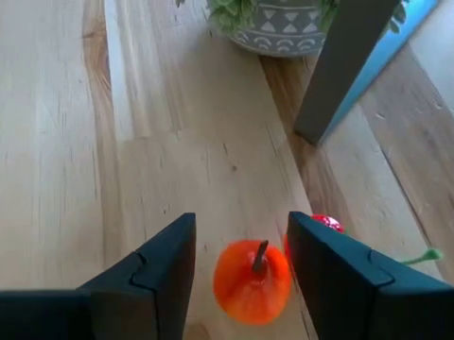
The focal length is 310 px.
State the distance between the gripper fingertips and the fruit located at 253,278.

roughly 21 mm

